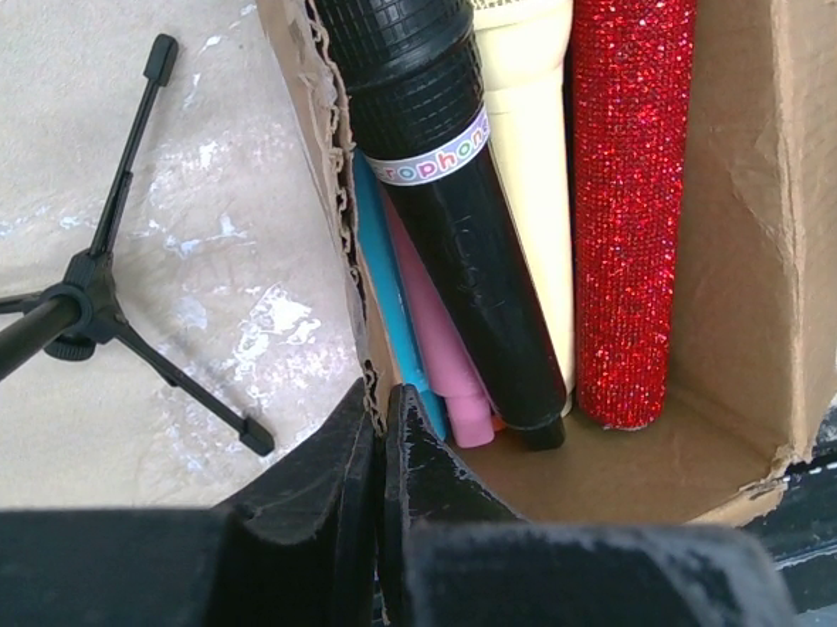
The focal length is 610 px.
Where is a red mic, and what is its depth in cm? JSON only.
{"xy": [634, 2], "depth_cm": 18.4}
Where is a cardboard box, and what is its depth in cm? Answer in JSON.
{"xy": [693, 470], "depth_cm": 25.2}
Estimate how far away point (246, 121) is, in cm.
29.4
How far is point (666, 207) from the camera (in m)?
0.222
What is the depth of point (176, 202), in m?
0.301
